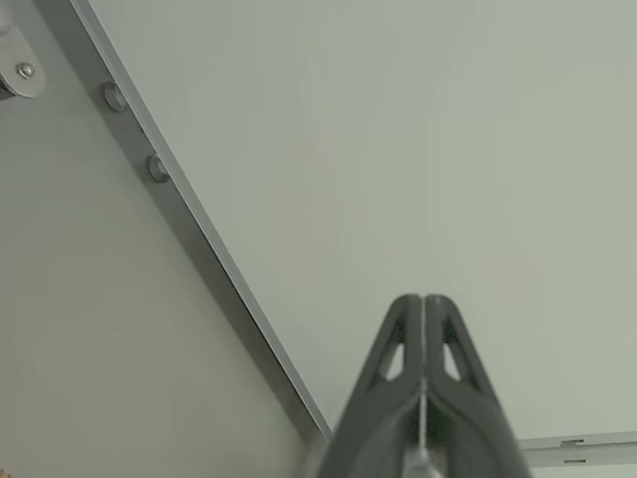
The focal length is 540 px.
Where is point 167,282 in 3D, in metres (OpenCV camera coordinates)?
(-0.195, 0.059, 0.745)

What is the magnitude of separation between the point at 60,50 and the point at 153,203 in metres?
0.200

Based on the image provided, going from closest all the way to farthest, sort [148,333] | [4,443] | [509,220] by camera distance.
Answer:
[4,443]
[509,220]
[148,333]

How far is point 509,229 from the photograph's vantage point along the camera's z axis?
60.2 cm

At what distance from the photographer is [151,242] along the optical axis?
0.732 m

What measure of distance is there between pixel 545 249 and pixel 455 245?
108mm

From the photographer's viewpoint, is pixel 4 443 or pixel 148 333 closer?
pixel 4 443

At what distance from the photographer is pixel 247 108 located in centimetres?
61.9

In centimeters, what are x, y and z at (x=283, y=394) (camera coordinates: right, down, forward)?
(-5.8, 27.0, 93.5)

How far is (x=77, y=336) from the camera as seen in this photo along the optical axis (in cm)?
60.5

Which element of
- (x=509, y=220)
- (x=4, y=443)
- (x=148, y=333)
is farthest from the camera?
(x=148, y=333)

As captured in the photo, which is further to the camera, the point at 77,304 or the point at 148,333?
the point at 148,333

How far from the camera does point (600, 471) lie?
30.45 inches

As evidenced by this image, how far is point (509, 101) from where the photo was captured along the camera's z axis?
0.529m

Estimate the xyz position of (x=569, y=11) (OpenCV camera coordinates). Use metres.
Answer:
(0.229, -0.209, 0.471)

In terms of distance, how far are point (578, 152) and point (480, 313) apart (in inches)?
9.63

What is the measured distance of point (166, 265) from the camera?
0.749 m

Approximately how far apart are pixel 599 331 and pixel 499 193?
24.1 cm

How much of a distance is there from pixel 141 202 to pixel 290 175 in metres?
0.212

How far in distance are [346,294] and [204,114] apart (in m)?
0.281

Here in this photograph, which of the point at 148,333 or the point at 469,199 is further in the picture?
the point at 148,333

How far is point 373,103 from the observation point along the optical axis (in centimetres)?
57.4

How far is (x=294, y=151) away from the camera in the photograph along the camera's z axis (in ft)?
2.067
